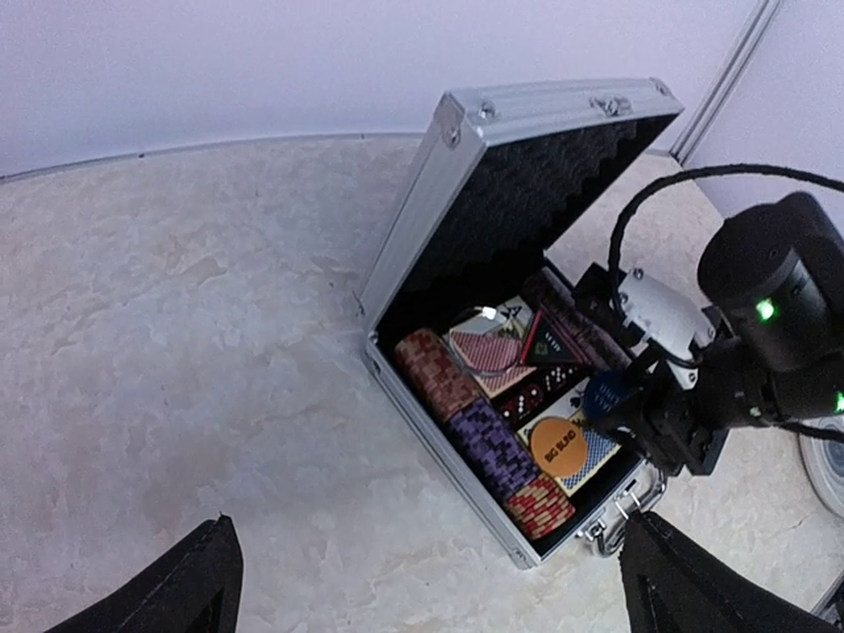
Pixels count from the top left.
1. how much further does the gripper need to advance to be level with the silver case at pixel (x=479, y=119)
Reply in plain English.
The approach-axis offset between the TCP and the silver case at pixel (x=479, y=119) is 13.2 cm.
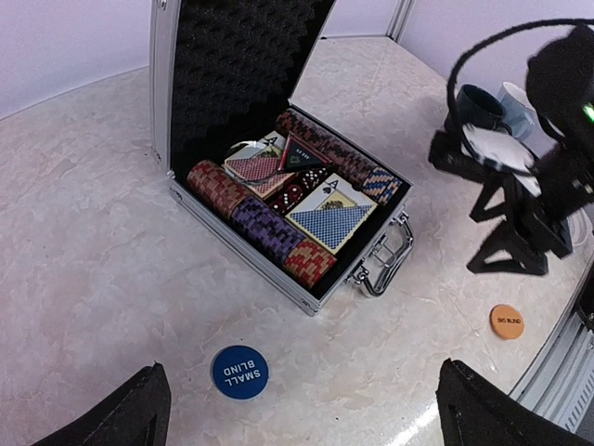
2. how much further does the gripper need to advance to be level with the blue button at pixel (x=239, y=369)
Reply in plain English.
The approach-axis offset between the TCP and the blue button at pixel (x=239, y=369) is 11.9 cm.
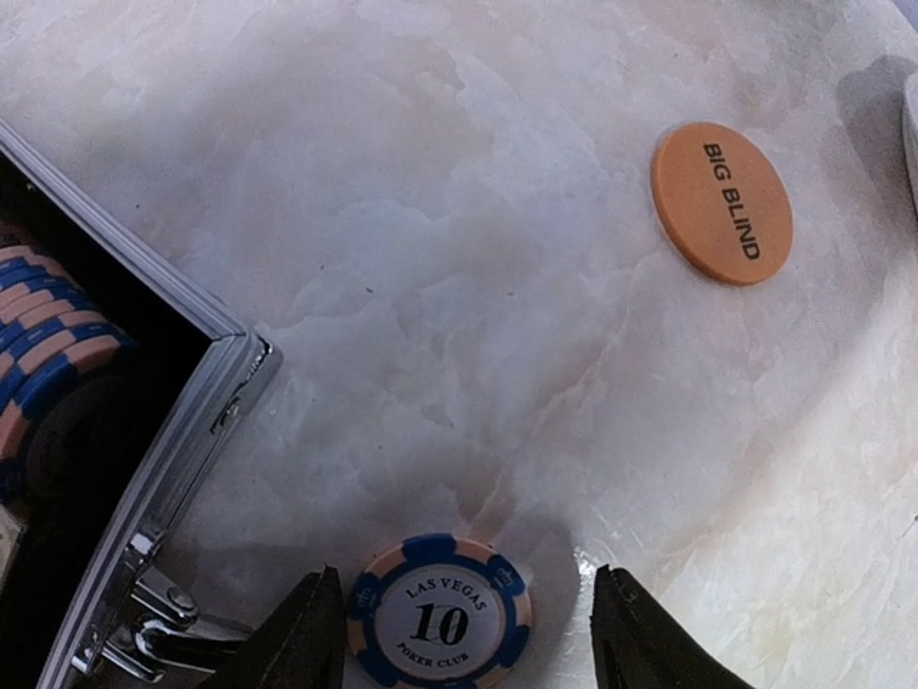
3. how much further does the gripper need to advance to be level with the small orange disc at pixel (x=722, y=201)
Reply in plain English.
The approach-axis offset between the TCP and the small orange disc at pixel (x=722, y=201) is 6.3 cm.
